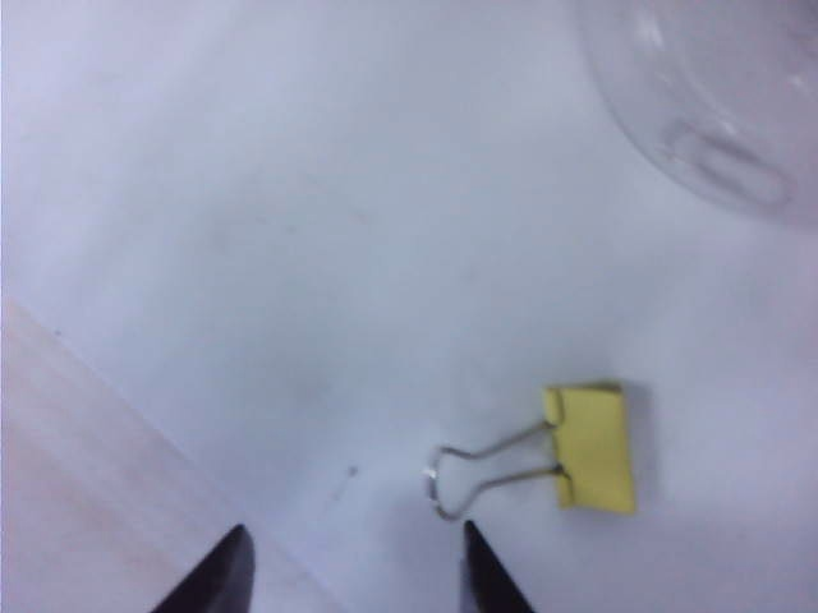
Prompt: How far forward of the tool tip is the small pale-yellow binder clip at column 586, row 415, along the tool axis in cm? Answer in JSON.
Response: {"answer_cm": 3.2}

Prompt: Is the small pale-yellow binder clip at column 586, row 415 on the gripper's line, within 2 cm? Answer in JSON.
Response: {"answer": false}

